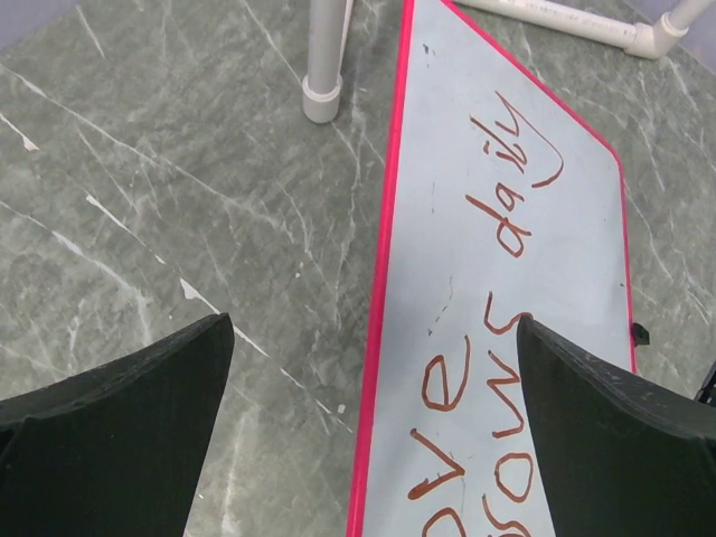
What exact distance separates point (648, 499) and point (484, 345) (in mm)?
226

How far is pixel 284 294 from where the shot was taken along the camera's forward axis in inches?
16.89

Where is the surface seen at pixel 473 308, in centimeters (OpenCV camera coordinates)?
(7.1, 2.4, 29.0)

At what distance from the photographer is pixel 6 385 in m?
0.39

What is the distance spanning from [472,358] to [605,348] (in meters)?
0.17

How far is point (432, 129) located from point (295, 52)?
26.8 centimetres

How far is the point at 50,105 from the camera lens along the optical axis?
456mm

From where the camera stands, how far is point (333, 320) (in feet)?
1.40

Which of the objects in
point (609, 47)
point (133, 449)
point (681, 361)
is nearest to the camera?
point (133, 449)

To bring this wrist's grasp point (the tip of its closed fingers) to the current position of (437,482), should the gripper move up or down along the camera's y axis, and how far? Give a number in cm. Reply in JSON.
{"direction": "down", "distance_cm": 9.3}

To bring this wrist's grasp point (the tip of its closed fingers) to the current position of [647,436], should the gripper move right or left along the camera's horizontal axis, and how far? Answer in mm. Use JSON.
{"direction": "right", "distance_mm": 37}

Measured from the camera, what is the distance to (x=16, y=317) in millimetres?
403

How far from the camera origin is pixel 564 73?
53.2 centimetres

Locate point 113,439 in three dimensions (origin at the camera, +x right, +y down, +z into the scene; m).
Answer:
(-0.045, 0.031, 0.091)

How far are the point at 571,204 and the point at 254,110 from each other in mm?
307

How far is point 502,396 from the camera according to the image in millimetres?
292

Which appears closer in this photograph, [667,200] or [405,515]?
[405,515]

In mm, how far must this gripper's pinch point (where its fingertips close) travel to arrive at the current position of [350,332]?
279

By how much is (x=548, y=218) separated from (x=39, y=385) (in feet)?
1.36

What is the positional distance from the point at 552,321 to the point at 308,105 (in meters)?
0.28

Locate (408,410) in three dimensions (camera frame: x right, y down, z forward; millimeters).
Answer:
(26, 72, 244)

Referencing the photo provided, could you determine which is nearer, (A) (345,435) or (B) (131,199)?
(A) (345,435)

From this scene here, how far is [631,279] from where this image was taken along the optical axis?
0.47 metres

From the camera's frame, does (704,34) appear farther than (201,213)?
Yes

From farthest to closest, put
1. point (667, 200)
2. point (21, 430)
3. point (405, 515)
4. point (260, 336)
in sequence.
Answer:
point (667, 200) > point (260, 336) > point (405, 515) > point (21, 430)

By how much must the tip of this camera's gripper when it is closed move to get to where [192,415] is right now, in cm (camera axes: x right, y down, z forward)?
(-4.6, 1.8, -2.6)

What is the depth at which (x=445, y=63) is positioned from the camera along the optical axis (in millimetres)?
318
